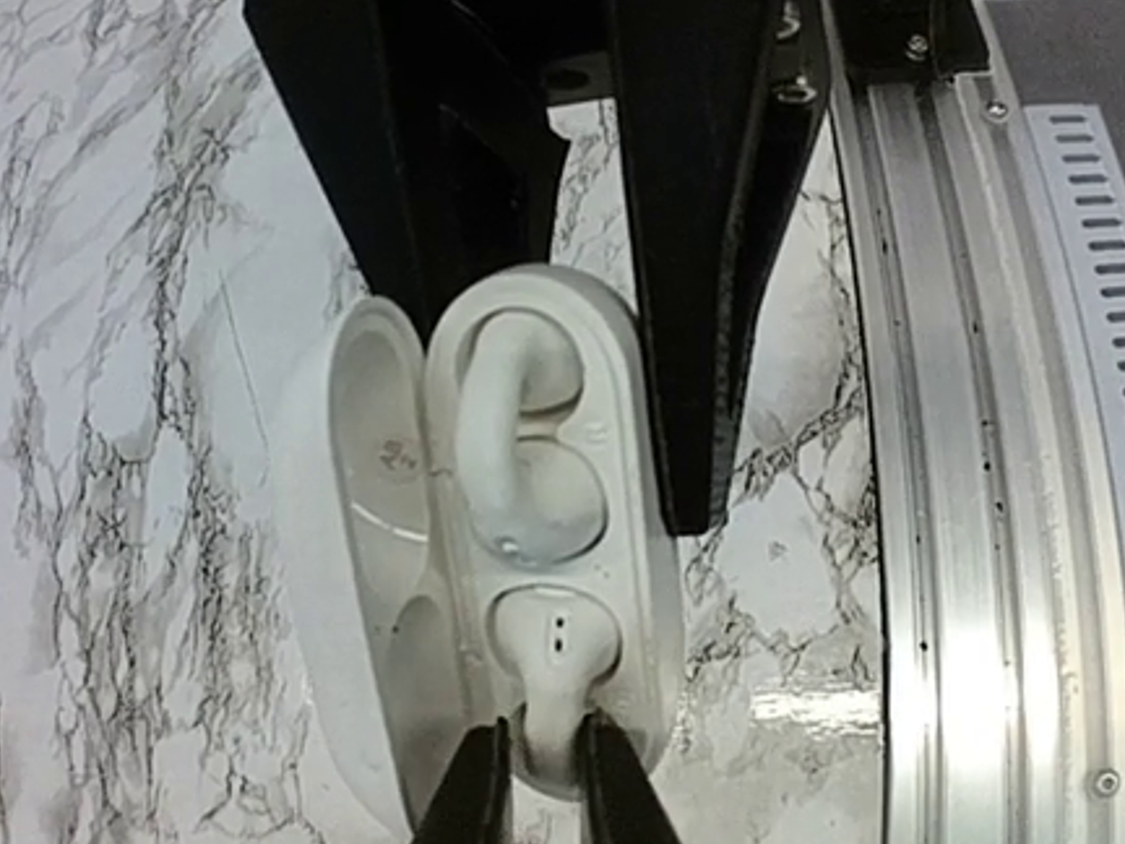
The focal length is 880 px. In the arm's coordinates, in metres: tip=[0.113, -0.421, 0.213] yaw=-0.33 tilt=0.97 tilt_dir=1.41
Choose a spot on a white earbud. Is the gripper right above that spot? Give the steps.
White earbud: pixel (535, 496)
Going straight down, the gripper lands at: (545, 764)
Error right in the picture ~ 0.003 m
Error up in the picture ~ 0.028 m
Picture right, in the arm's axes = (cos(yaw), sin(yaw)) = (cos(-0.33), sin(-0.33)) = (0.946, -0.324)
Picture up, in the arm's axes = (-sin(yaw), cos(yaw)) = (0.324, 0.946)
Move = error right * picture right + error up * picture up = 0.003 * (0.946, -0.324) + 0.028 * (0.324, 0.946) = (0.012, 0.026) m
New position = tip + move = (0.113, -0.421) + (0.012, 0.026) = (0.125, -0.395) m
Distance to move = sqrt(0.012**2 + 0.026**2) = 0.029 m
Lined up (within 0.02 m)? 0.029 >= 0.02, so no
